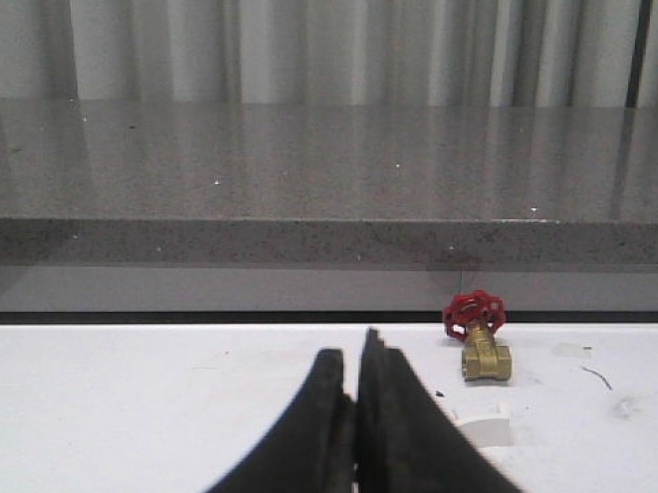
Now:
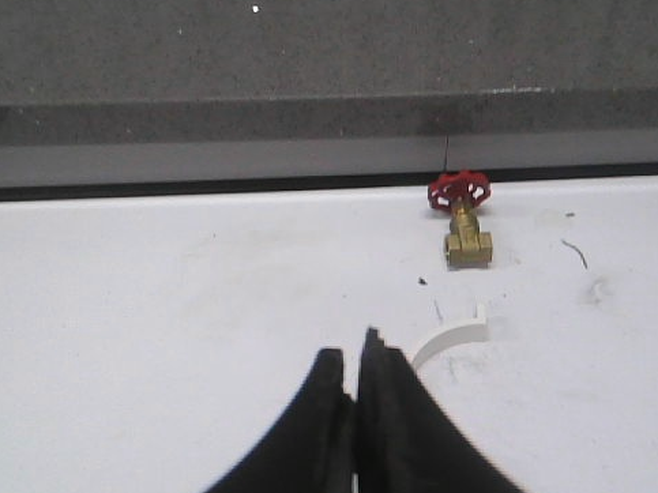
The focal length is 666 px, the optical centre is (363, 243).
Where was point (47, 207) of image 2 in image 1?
[63, 326]
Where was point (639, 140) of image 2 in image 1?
[647, 284]
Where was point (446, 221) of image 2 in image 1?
[462, 346]
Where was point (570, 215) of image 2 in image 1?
[587, 348]
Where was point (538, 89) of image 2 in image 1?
[544, 220]
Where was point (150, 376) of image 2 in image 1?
[144, 463]
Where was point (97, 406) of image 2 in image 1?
[81, 487]
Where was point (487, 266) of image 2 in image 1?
[506, 383]
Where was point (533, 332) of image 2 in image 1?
[561, 439]
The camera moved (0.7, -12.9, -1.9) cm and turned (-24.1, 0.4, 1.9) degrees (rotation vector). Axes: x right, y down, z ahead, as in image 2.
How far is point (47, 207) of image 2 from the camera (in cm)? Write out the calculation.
Match in image 1: (63, 326)
Lens distortion: small
Corrected for the turn = (63, 326) rotated by (24.1, -0.4, -1.9) degrees = (45, 50)
Shift in y = 50 − 207 = -157 px
Pixels from centre = 50 − 243 = -193 px
Depth = (focal length × move down − pixels from centre × move ahead) ÷ shift = (666 × (-12.9) − (-193) × (-1.9)) ÷ (-157) = (-8591.4 − 366.7) ÷ (-157) = -8958.1 ÷ (-157) = 57.1 cm
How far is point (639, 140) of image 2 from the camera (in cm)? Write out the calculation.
Match in image 1: (647, 284)
Lens distortion: small
Corrected for the turn = (647, 284) rotated by (24.1, -0.4, -1.9) degrees = (657, -17)
Shift in y = -17 − 140 = -157 px
Pixels from centre = -17 − 243 = -260 px
Depth = (focal length × move down − pixels from centre × move ahead) ÷ shift = (666 × (-12.9) − (-260) × (-1.9)) ÷ (-157) = (-8591.4 − 494) ÷ (-157) = -9085.4 ÷ (-157) = 57.9 cm
